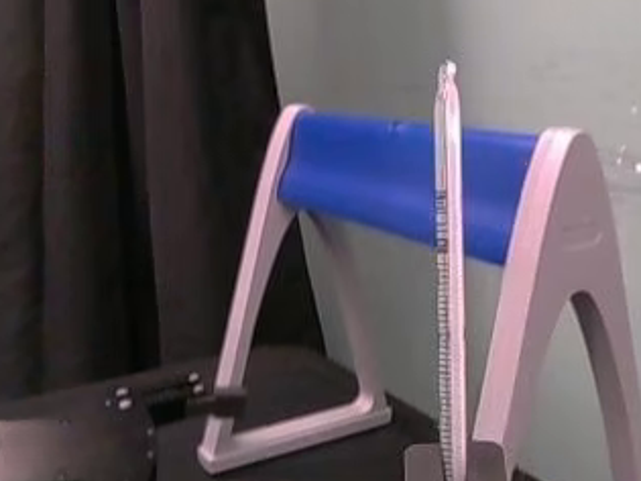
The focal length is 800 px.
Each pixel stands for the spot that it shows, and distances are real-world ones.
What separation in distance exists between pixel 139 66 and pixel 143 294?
31.8 cm

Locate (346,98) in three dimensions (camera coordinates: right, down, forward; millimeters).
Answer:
(43, -223, 1252)

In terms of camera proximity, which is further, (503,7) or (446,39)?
(446,39)

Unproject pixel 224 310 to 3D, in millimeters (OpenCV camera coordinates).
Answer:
(-117, 86, 1034)

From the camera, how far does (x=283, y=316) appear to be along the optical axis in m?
1.26

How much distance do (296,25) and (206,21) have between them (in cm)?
33.7

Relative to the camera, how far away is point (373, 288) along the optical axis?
1.28 m

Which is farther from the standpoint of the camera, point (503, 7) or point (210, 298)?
point (210, 298)

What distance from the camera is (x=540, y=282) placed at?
373mm

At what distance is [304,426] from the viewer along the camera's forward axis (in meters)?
0.67

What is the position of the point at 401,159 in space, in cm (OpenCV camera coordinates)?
(5.0, -4.9, 48.1)

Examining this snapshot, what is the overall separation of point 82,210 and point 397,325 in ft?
1.60

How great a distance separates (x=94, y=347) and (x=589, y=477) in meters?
0.66

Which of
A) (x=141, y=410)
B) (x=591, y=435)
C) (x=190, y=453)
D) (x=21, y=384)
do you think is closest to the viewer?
(x=141, y=410)

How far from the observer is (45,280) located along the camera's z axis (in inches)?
44.55

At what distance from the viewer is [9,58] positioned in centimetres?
115.3

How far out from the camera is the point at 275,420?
71.8cm

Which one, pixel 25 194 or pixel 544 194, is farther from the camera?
pixel 25 194

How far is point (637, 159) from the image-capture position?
779 mm

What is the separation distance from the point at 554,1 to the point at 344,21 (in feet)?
1.47

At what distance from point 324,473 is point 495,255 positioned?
0.956 ft

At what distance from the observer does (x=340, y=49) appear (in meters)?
1.24

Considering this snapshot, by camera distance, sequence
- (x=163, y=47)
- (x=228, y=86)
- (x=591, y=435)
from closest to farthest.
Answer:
(x=591, y=435) → (x=163, y=47) → (x=228, y=86)
